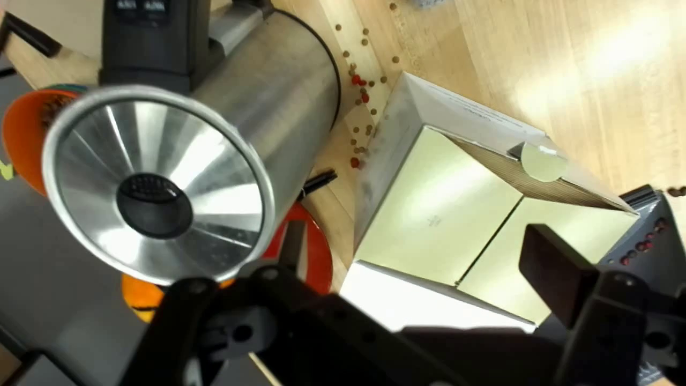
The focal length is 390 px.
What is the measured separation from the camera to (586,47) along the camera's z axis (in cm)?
34.9

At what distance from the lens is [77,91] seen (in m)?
0.342

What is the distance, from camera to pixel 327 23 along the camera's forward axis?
354 millimetres

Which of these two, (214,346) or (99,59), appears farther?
(99,59)

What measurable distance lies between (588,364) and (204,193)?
0.549 feet

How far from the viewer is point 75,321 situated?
1.857m

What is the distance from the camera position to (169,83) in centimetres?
17.1

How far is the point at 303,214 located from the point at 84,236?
0.237 metres

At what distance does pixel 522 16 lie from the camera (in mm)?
341

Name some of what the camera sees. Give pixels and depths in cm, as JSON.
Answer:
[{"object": "white box", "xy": [442, 215], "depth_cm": 25.6}]

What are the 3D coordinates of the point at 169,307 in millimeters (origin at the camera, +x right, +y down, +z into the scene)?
(-43, 28, 96)

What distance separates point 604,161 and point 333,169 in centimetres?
27.7

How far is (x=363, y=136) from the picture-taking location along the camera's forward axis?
0.403m

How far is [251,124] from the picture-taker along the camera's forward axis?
190mm

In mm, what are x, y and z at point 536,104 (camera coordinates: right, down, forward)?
(185, -85, 377)

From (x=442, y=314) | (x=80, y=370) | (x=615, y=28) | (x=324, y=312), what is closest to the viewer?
(x=324, y=312)

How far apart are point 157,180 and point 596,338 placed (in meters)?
0.180

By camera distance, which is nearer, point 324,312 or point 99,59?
point 324,312
